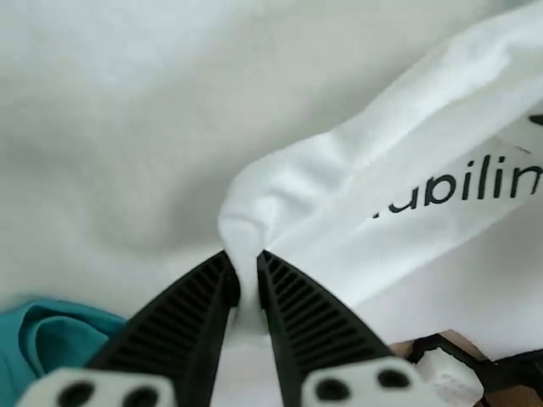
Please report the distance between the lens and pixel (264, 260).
12.6 cm
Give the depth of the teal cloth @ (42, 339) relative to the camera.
18.4 cm
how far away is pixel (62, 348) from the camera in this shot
19.0 cm
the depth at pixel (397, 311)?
22.0 cm
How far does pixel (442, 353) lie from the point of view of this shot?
24.3 cm
